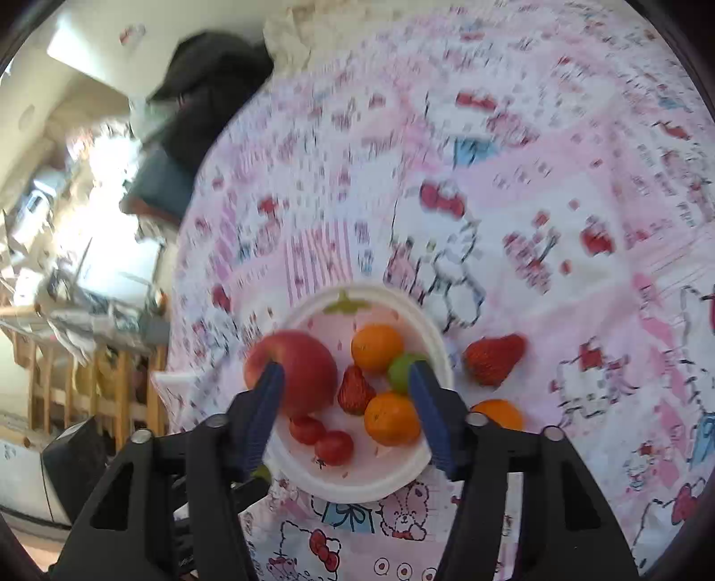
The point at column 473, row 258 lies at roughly 19.6 centimeters from the camera.
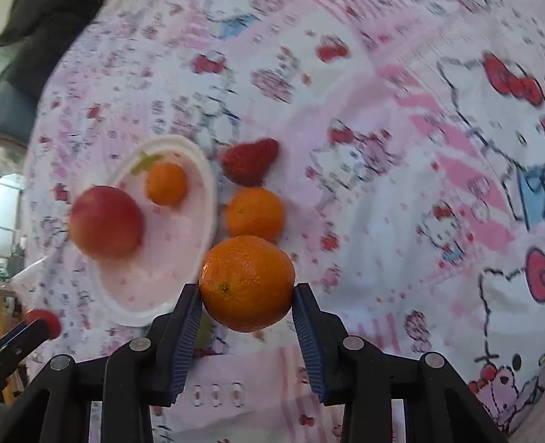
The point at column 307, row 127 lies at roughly 21.0 centimeters from the camera.
